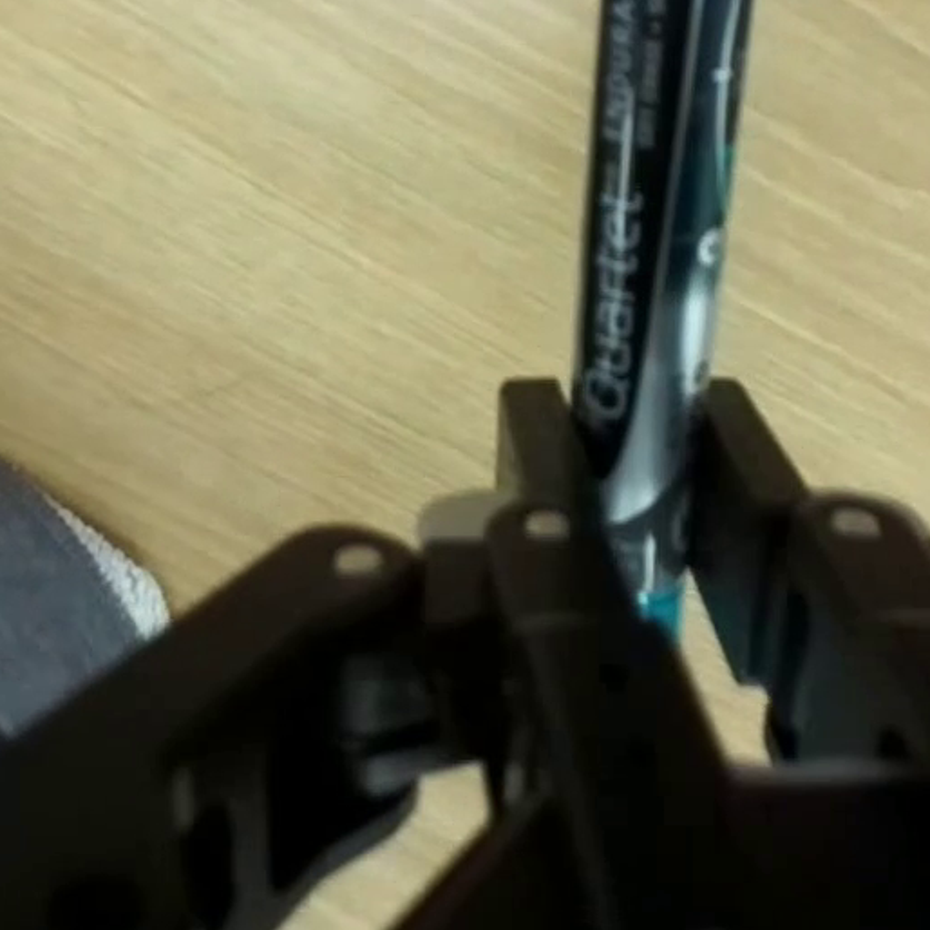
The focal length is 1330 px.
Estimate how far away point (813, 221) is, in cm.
31.0
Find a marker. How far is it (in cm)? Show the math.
Pixel: (666, 84)
Opposite edges: (593, 146), (729, 163)
Apparent span = sqrt((729 - 593)^2 + (163 - 146)^2) = 137 px
Actual span ≈ 1.4 cm
Distance = focal length * actual span / apparent span = 1330 * 1.4 / 137 = 13.6 cm
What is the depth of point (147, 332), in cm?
32.9
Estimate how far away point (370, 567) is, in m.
0.12
